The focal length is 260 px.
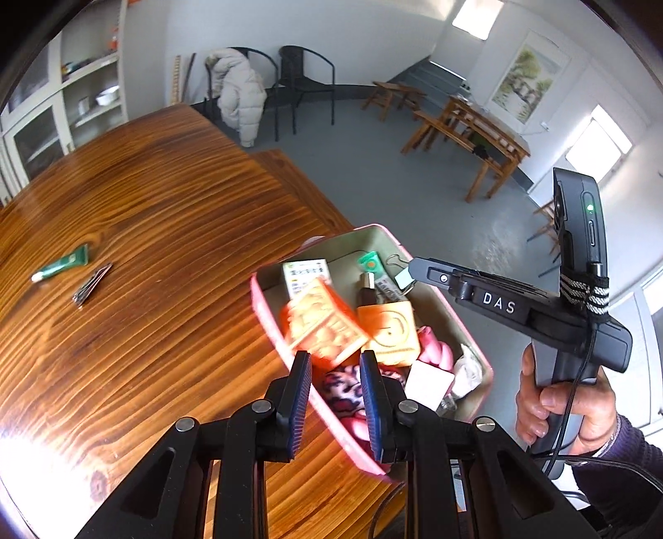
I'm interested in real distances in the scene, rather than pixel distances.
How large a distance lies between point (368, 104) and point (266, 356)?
3.309m

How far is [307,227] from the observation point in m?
0.351

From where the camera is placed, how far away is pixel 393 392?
8.8 cm

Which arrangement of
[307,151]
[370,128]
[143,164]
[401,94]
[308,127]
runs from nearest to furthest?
[143,164]
[307,151]
[308,127]
[370,128]
[401,94]

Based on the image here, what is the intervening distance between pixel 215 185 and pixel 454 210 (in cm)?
198.7

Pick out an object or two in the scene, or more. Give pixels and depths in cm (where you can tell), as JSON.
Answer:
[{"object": "pink container", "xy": [265, 309], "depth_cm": 21.3}, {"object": "green tube", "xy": [62, 263]}, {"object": "wooden table", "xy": [145, 232], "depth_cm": 27.6}]

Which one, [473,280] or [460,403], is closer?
[473,280]

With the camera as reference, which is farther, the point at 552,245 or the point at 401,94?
the point at 401,94

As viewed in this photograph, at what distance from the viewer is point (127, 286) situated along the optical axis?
23.5 centimetres

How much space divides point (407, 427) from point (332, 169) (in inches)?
73.00

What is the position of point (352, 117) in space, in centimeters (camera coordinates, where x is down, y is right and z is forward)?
(-187.0, 17.7, 228.2)

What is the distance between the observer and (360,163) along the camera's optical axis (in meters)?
1.820

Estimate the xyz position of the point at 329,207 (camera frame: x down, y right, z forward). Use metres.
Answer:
(-0.286, -0.021, 0.827)

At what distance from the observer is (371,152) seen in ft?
6.436

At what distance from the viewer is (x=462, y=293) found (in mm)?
133

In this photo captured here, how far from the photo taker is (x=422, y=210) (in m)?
1.724

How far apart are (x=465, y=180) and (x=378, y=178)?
1.191 m

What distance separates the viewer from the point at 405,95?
2.618m
